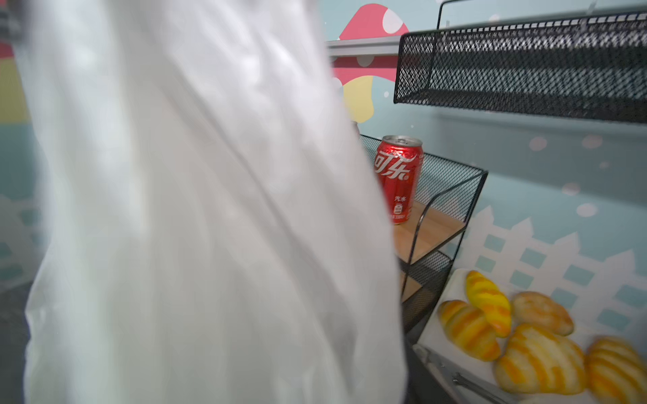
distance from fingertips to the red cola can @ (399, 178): 249 mm
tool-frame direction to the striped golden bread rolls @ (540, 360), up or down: down
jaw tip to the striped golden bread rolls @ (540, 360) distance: 403 mm
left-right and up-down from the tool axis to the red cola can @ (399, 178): right by 114 mm, then down by 33 mm
